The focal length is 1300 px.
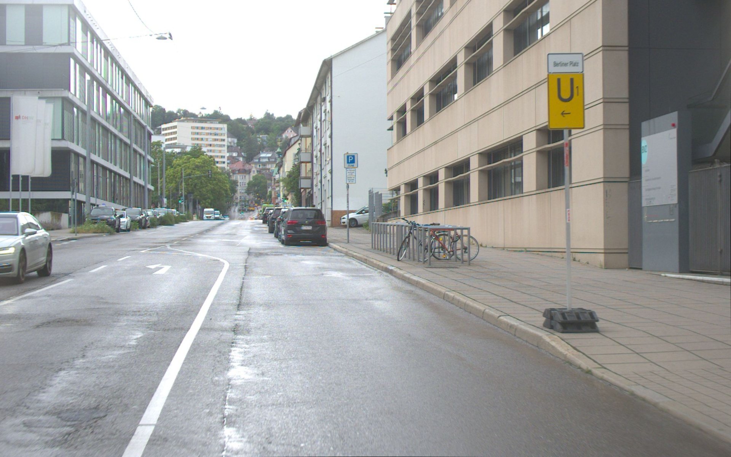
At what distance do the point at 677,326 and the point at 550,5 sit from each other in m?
24.1

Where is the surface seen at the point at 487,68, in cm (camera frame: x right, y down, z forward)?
(471, -587, 4950)

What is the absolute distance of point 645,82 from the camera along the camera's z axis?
31740mm

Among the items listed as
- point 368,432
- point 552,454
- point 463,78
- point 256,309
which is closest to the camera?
point 552,454

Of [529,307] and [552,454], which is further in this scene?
[529,307]

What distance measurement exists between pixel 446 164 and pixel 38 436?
49258 millimetres

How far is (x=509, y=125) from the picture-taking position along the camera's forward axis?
42555 mm

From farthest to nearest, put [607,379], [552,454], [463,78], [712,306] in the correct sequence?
1. [463,78]
2. [712,306]
3. [607,379]
4. [552,454]

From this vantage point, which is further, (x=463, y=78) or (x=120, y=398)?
(x=463, y=78)

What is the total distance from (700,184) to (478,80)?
2454 centimetres

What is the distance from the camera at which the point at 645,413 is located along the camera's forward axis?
979 cm

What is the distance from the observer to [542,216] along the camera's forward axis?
123ft

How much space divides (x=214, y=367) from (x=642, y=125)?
21.4 meters

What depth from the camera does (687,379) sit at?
1128 cm

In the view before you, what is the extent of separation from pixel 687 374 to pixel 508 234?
31.5 m

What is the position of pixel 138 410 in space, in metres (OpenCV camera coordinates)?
(-1.69, 1.39, 9.80)

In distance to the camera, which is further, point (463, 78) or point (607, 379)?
point (463, 78)

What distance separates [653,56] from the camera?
3175 cm

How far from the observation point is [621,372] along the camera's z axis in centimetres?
1181

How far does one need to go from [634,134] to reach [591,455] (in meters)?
22.3

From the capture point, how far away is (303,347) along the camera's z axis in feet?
45.8

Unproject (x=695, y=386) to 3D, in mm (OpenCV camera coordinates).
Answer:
(2766, 1339, 10838)

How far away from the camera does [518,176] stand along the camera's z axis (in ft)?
153
